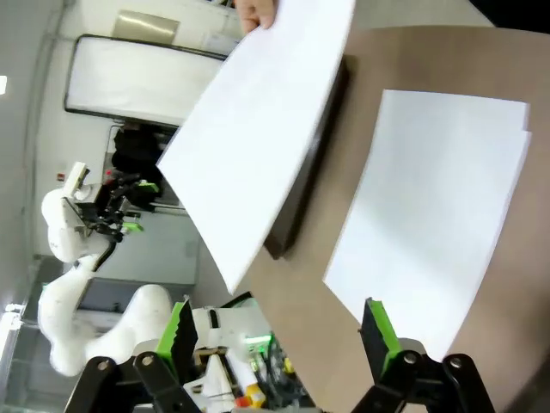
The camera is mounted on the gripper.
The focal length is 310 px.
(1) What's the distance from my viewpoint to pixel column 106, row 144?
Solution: That's 365.6cm.
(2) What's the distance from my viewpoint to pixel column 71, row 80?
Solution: That's 298.9cm.
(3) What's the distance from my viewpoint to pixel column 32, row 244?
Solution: That's 359.4cm.
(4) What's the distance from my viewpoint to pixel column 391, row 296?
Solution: That's 35.7cm.
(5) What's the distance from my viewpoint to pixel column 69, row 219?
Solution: That's 55.3cm.
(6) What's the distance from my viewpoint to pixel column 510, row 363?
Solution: That's 20.6cm.
